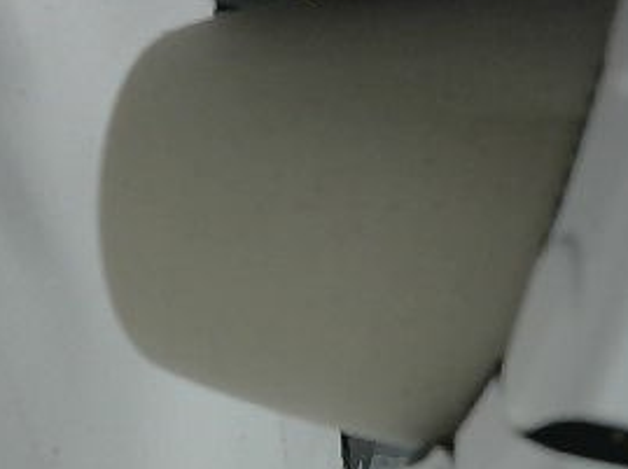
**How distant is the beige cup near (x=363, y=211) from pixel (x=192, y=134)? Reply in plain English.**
A straight line from pixel (x=192, y=134) to the beige cup near (x=363, y=211) would be 1 in long.

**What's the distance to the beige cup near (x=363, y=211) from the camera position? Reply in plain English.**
Measured from the camera, the beige cup near (x=363, y=211) is 5 in away.

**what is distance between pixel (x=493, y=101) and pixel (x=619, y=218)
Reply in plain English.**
Pixel (x=619, y=218) lies at a distance from pixel (x=493, y=101) of about 1 in.

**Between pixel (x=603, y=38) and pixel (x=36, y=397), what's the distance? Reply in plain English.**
Pixel (x=603, y=38) and pixel (x=36, y=397) sit about 12 in from each other.

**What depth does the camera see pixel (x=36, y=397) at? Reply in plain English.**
As far as I can tell, pixel (x=36, y=397) is 15 in from the camera.

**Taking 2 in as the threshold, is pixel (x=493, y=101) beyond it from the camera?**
Yes

